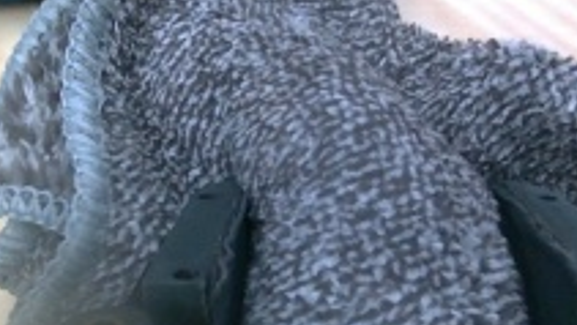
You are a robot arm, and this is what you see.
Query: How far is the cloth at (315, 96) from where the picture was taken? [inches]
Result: 3.6 in.
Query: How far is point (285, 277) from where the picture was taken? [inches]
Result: 3.0 in.
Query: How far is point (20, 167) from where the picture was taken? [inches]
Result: 4.4 in.
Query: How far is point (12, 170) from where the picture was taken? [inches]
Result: 4.4 in.
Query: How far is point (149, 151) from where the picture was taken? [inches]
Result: 3.9 in.
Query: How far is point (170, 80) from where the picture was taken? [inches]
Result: 4.0 in.
